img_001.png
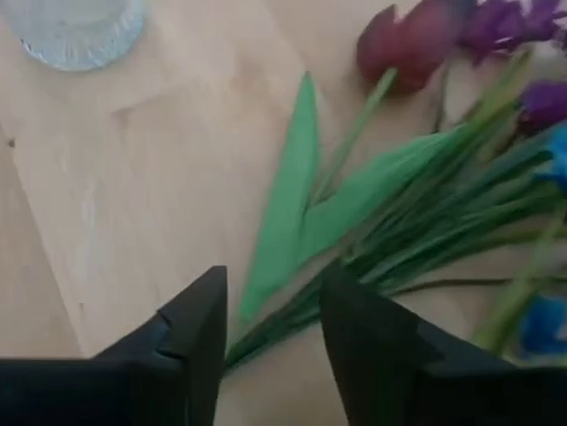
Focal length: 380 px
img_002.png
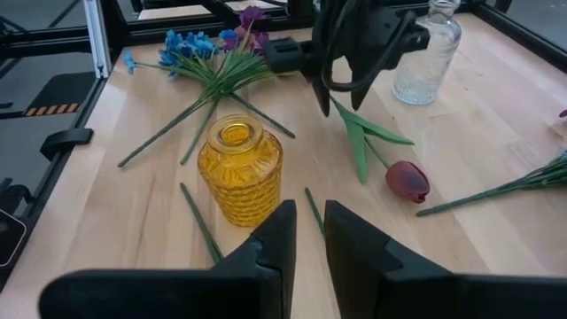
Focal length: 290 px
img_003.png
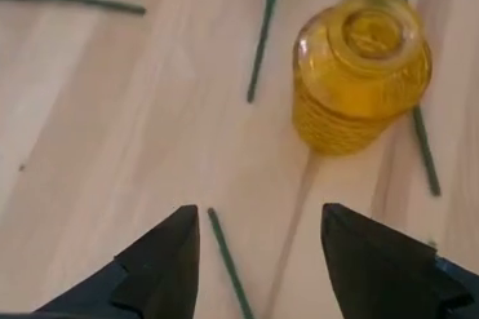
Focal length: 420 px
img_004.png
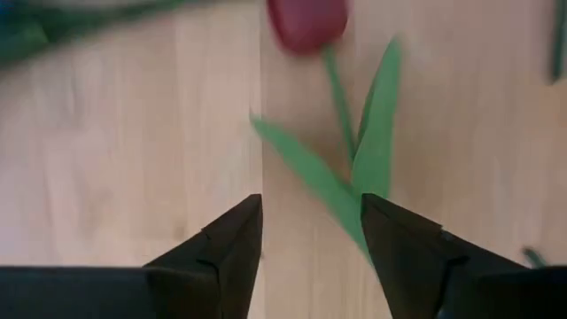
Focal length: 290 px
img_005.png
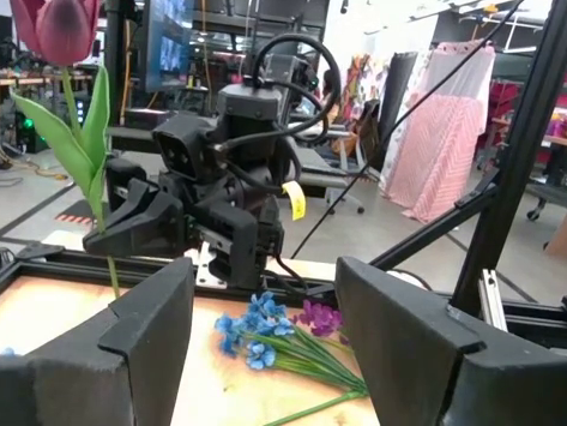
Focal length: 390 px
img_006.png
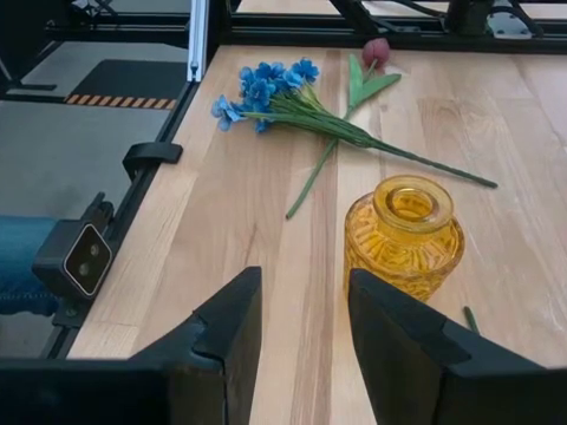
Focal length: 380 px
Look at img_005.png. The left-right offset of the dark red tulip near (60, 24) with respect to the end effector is 11.6 centimetres left.
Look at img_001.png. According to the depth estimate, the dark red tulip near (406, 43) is 15.1 centimetres from the camera.
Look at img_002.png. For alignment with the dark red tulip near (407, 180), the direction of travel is right.
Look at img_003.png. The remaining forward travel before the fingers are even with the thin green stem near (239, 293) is 11.4 centimetres.
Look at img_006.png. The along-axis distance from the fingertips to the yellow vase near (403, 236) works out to 10.1 centimetres.
